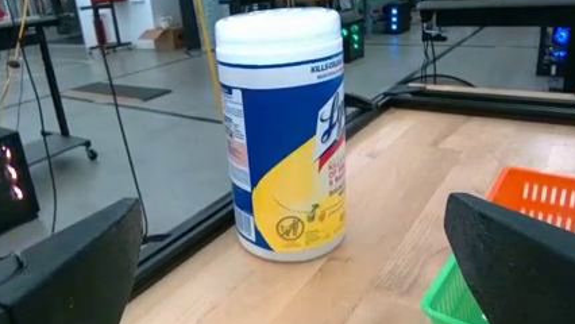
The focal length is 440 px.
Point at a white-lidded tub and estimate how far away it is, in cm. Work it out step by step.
Location: (285, 130)
Opposite edges: (228, 140), (344, 129)
Span in pixels = sqrt((344 - 228)^2 + (140 - 129)^2) = 117 px
Real span: about 9.4 cm
Depth = focal length * real span / span in pixels = 440 * 9.4 / 117 = 35.4 cm
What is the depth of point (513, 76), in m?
2.974
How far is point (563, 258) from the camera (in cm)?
7.0
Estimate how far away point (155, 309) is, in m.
0.351
